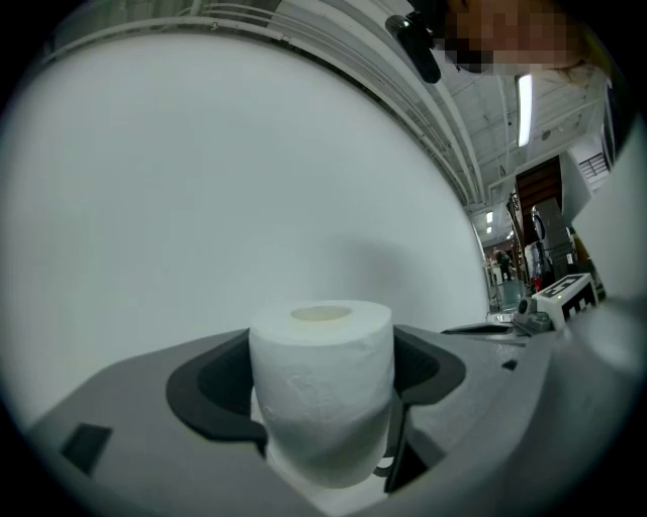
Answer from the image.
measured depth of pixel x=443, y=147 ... 46.9 inches
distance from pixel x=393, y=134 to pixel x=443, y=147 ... 44.5 inches
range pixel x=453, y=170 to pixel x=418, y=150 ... 37.5 inches
